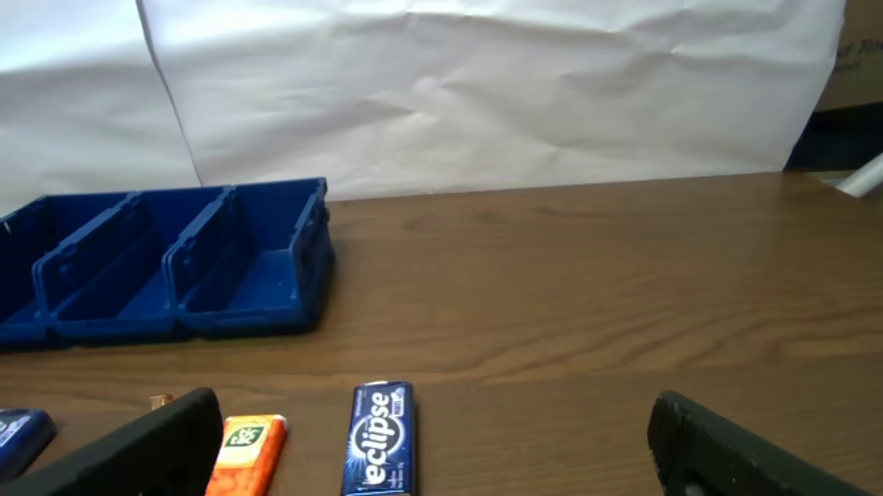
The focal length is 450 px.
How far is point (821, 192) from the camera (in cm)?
57.8
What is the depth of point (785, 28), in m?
0.540
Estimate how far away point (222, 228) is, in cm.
42.4
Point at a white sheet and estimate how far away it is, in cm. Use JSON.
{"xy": [482, 95], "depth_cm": 55.6}
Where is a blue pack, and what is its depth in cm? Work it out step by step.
Location: (380, 441)
Opposite edges: (348, 438), (415, 438)
Size in the image = 415 - 348 = 67 px
True size: about 3.9 cm
Depth = focal length * true size / size in the image = 450 * 3.9 / 67 = 26.2 cm
